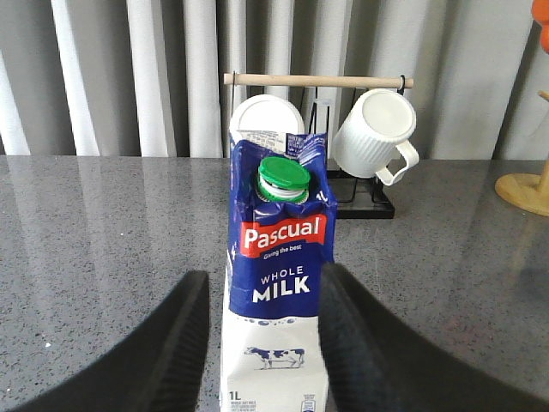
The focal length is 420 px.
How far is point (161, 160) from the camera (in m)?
0.704
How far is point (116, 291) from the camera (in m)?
0.420
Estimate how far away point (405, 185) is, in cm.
67.1
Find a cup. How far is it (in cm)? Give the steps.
Location: (380, 122)
Edge pixels: (359, 177), (407, 99)
Span in pixels = √((407 − 359)² + (177 − 99)²) = 92 px
Actual span ≈ 11.6 cm
Depth = focal length × actual span ÷ span in pixels = 420 × 11.6 ÷ 92 = 53.0 cm
